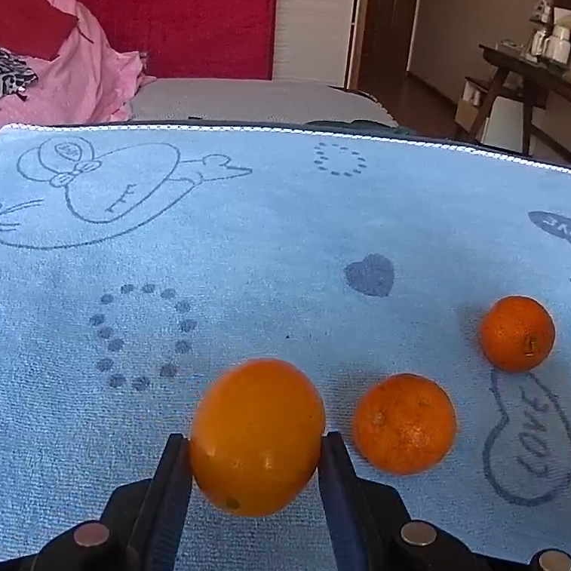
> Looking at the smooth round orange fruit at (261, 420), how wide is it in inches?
1.3
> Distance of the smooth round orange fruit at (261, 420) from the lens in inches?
4.4
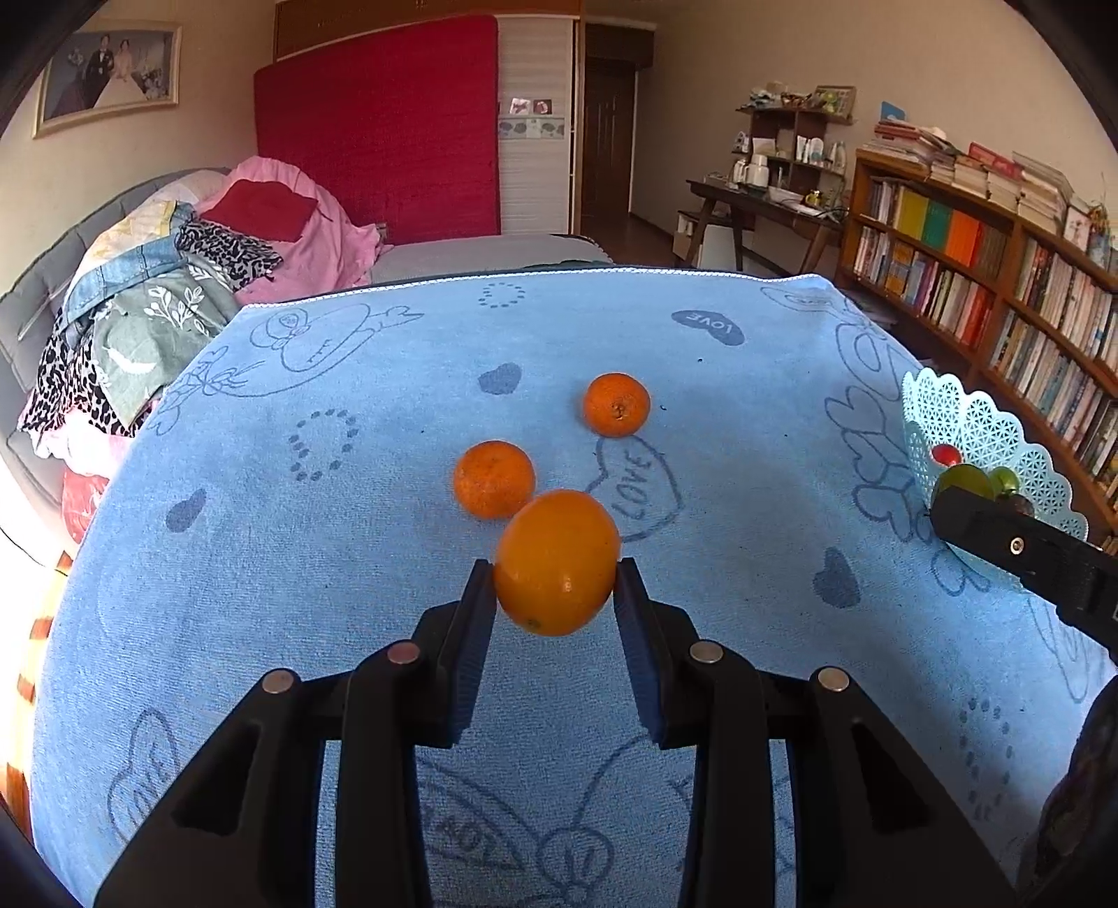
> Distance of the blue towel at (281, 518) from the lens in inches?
7.9
